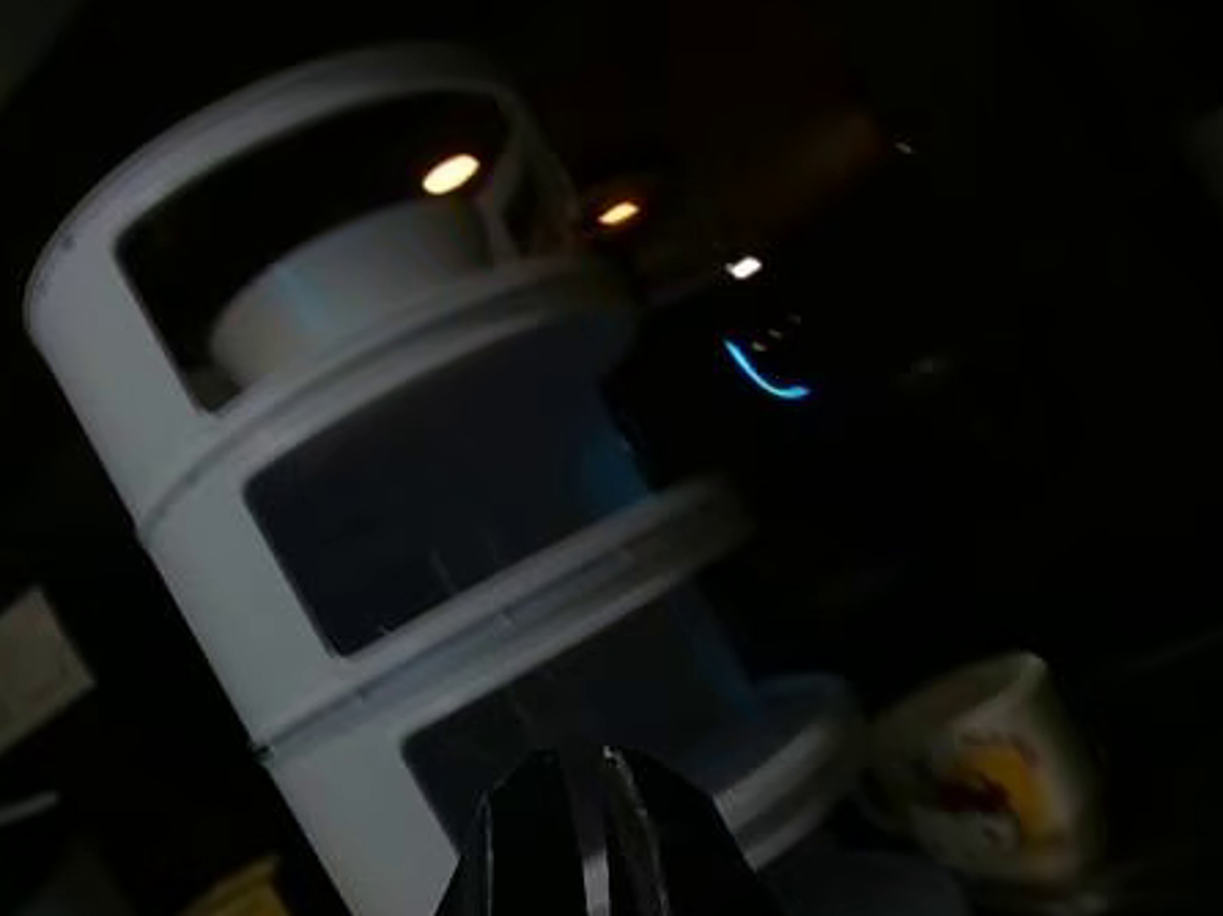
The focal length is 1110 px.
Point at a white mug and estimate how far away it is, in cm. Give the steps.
Position in the image: (983, 772)
Endpoints: (938, 681), (1036, 884)
Apparent size = √((1036 - 938)² + (884 - 681)²) = 225 px
Real size ≈ 9.6 cm
Distance from the camera = focal length · real size / apparent size = 1110 · 9.6 / 225 = 47.4 cm
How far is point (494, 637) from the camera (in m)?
0.391
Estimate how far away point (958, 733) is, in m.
0.456
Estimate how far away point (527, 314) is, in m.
0.407
